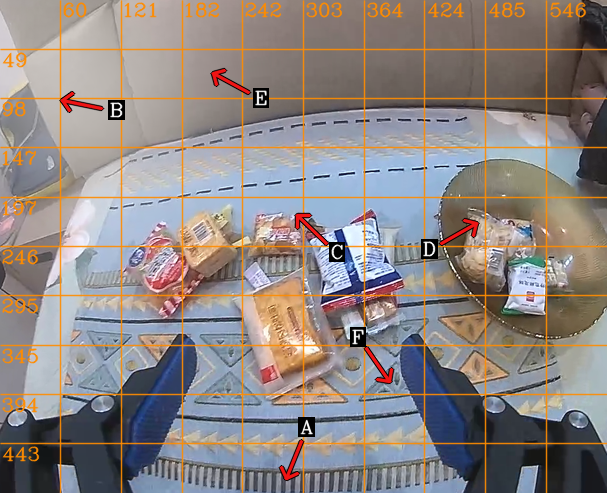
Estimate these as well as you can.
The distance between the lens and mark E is 0.516 m.
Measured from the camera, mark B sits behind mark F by 0.159 m.
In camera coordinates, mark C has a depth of 0.451 m.
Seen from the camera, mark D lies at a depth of 0.361 m.
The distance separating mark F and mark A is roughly 0.160 m.
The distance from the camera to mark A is 0.286 m.
